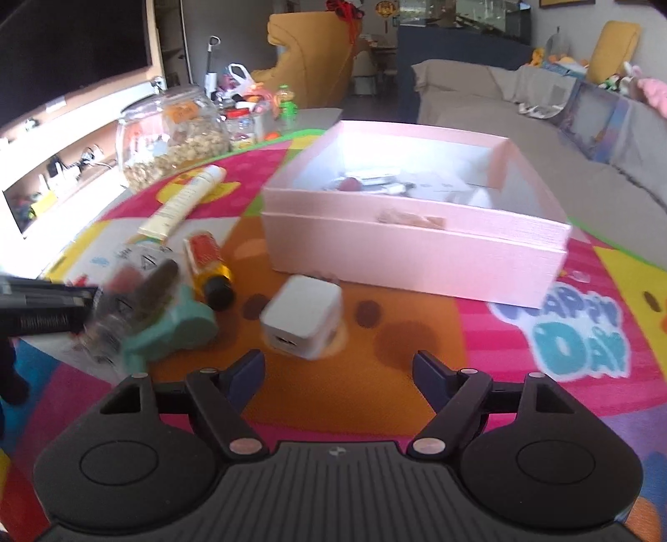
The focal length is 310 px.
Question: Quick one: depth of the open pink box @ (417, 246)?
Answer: 183mm

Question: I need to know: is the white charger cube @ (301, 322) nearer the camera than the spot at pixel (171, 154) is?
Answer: yes

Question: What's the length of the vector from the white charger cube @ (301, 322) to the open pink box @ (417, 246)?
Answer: 82mm

